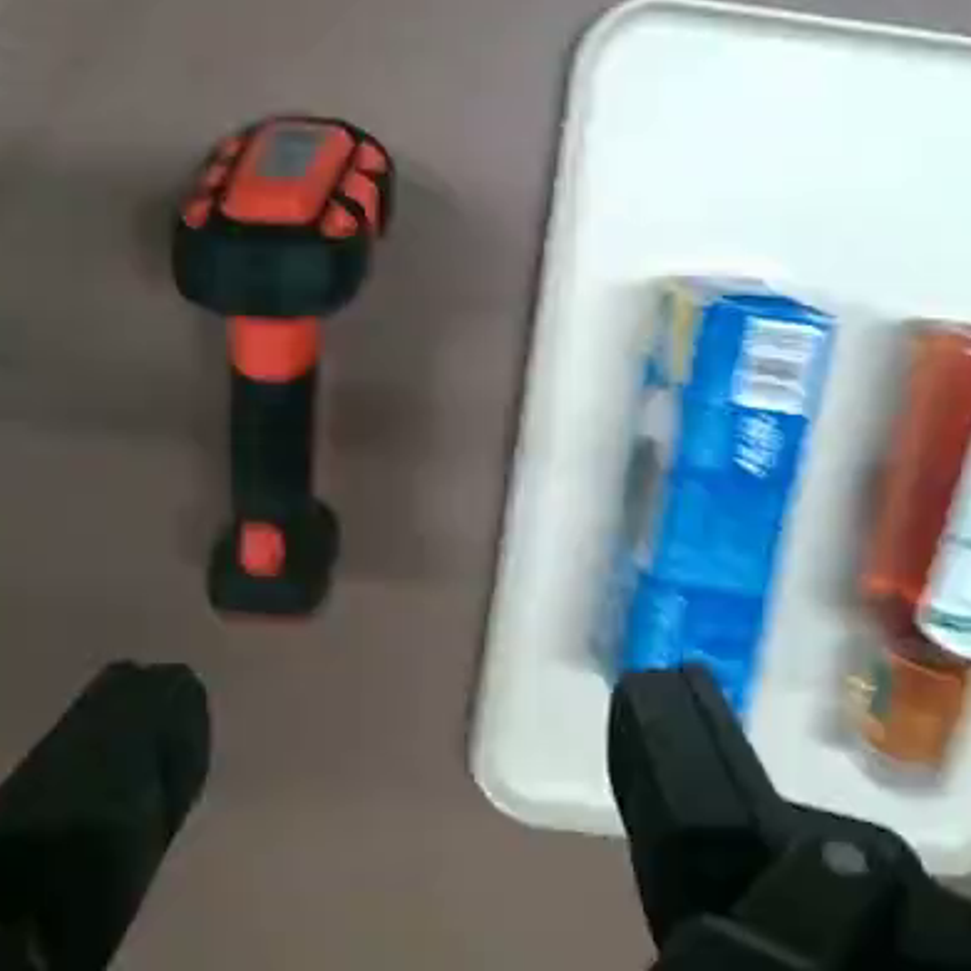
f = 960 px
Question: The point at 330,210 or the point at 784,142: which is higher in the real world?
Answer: point at 330,210

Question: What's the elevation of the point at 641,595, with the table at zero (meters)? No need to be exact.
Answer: 0.05

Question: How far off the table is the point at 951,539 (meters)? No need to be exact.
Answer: 0.06

